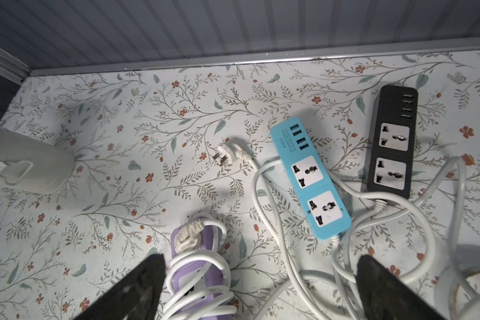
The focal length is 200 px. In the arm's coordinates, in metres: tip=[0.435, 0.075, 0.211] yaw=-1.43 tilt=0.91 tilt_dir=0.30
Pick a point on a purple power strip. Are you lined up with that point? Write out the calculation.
Purple power strip: at (213, 277)
Going straight down, the gripper lands at: (288, 256)
Error right in the picture ≈ -0.090 m
Error up in the picture ≈ -0.022 m
Picture right, in the arm's axes = (cos(yaw), sin(yaw)) = (cos(-1.43), sin(-1.43)) = (0.140, -0.990)
Picture up, in the arm's axes = (-sin(yaw), cos(yaw)) = (0.990, 0.140)
Move = error right · picture right + error up · picture up = -0.090 · (0.140, -0.990) + (-0.022) · (0.990, 0.140) = (-0.034, 0.086) m
Goal = tip + move = (0.435, 0.075) + (-0.034, 0.086) = (0.401, 0.161) m
Length of the move = √((-0.034)² + 0.086²) = 0.092 m
Lined up (within 0.02 m)? 0.092 ≥ 0.02, so no
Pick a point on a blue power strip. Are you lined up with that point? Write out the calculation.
Blue power strip: at (318, 195)
Going straight down, the gripper lands at: (288, 256)
Error right in the picture ≈ 0.042 m
Error up in the picture ≈ 0.069 m
Picture right, in the arm's axes = (cos(yaw), sin(yaw)) = (cos(-1.43), sin(-1.43)) = (0.140, -0.990)
Picture up, in the arm's axes = (-sin(yaw), cos(yaw)) = (0.990, 0.140)
Move = error right · picture right + error up · picture up = 0.042 · (0.140, -0.990) + 0.069 · (0.990, 0.140) = (0.074, -0.032) m
Goal = tip + move = (0.435, 0.075) + (0.074, -0.032) = (0.509, 0.043) m
Length of the move = √(0.074² + (-0.032)²) = 0.081 m
Lined up (within 0.02 m)? 0.081 ≥ 0.02, so no
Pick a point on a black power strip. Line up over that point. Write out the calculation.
Black power strip: at (392, 124)
Going straight down, the gripper lands at: (288, 256)
Error right in the picture ≈ 0.151 m
Error up in the picture ≈ 0.156 m
Picture right, in the arm's axes = (cos(yaw), sin(yaw)) = (cos(-1.43), sin(-1.43)) = (0.140, -0.990)
Picture up, in the arm's axes = (-sin(yaw), cos(yaw)) = (0.990, 0.140)
Move = error right · picture right + error up · picture up = 0.151 · (0.140, -0.990) + 0.156 · (0.990, 0.140) = (0.176, -0.128) m
Goal = tip + move = (0.435, 0.075) + (0.176, -0.128) = (0.611, -0.053) m
Length of the move = √(0.176² + (-0.128)²) = 0.218 m
Lined up already (within 0.02 m)? 0.218 ≥ 0.02, so no
